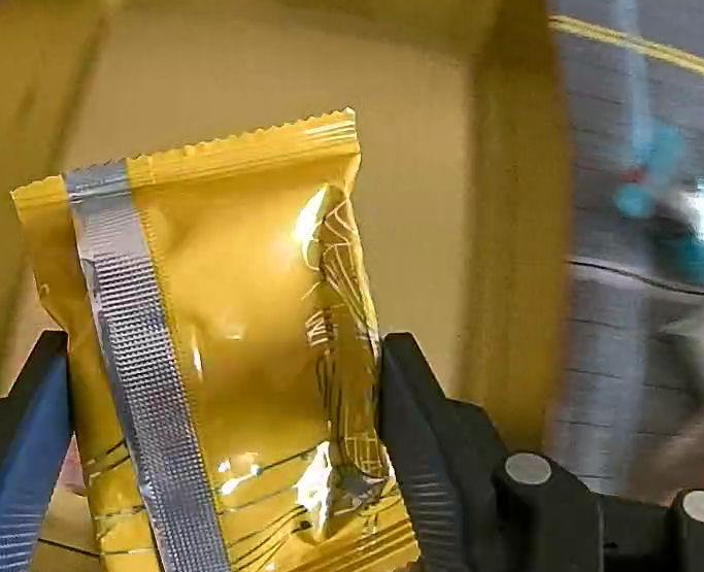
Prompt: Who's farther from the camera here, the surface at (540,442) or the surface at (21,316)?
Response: surface at (21,316)

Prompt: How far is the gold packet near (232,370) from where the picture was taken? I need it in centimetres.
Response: 10.8

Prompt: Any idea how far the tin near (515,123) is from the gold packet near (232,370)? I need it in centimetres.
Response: 15.1

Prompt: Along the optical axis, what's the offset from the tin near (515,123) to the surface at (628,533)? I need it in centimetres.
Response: -13.8

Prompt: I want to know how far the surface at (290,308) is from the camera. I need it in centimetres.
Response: 11.3

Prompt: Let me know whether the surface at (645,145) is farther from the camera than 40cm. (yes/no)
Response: no

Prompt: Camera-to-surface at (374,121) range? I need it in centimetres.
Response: 22.2

